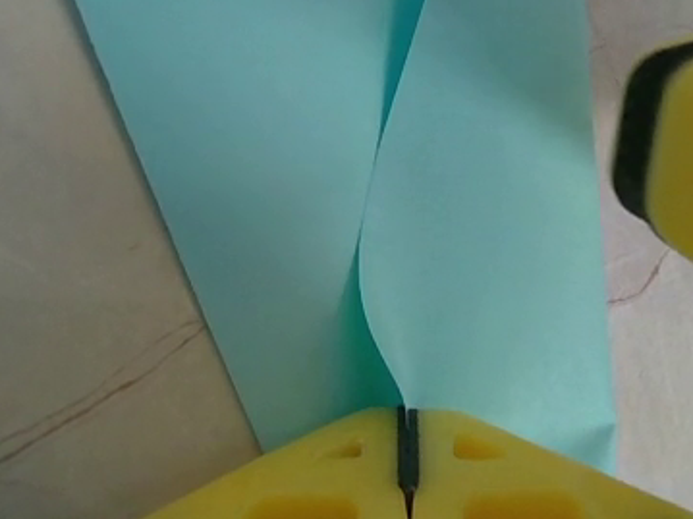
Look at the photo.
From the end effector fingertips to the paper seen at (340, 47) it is 5.0 cm.
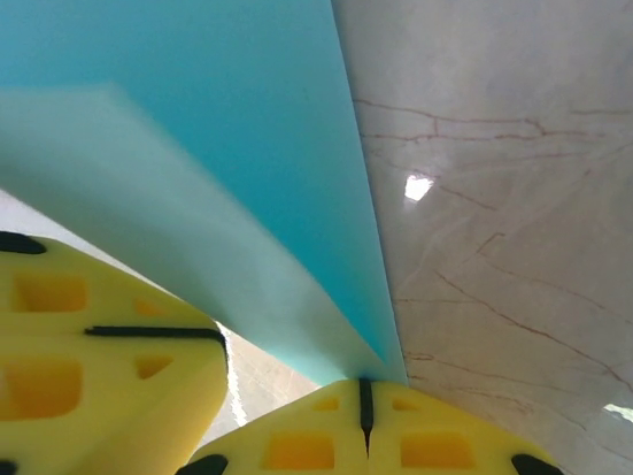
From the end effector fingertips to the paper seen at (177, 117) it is 6.6 cm.
